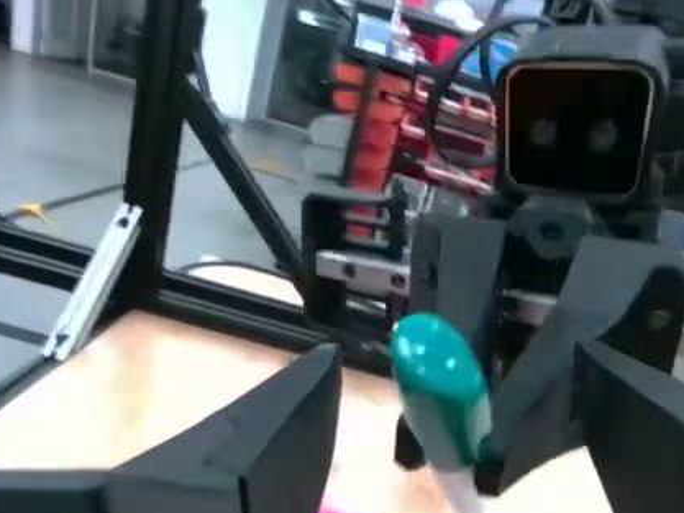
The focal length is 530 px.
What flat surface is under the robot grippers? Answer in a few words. a light wooden tabletop
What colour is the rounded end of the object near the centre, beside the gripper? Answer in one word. Teal
Please compare pixel (x=374, y=376) and the teal cap at pixel (x=440, y=372) and say which is nearer to the camera. teal cap at pixel (x=440, y=372)
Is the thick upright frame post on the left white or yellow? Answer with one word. Black
How far are pixel (x=374, y=376) and the teal cap at pixel (x=440, y=372) from each other in centimetres? No need to be exact. Number only. 46
